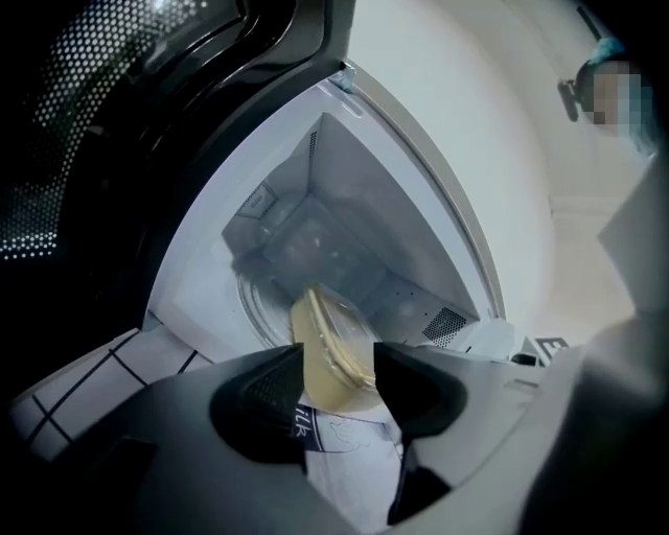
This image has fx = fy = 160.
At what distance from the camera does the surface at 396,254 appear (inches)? 10.4
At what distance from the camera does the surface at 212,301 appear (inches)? 4.5
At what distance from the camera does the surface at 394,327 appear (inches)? 10.7
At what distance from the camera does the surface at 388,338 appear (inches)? 10.5
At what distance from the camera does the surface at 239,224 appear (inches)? 7.5
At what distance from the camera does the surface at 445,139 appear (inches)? 16.0
